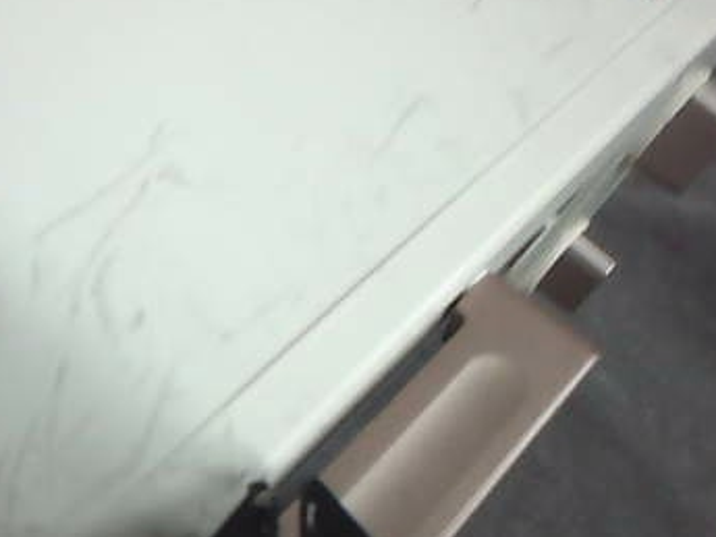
How far away from the viewer does the surface at <54, 36> sit? A rough figure will do.
Answer: Roughly 177 mm from the viewpoint.
Give the depth of the surface at <326, 104> relative to the camera. A rough figure will do.
Answer: About 184 mm from the camera.
Is the surface at <314, 133> or is the surface at <665, 322> the farther one from the camera?
Answer: Farther: the surface at <665, 322>
Distance from the surface at <314, 133> to the surface at <397, 36>? A rough figure will do.
Answer: Best guess: 34 mm.
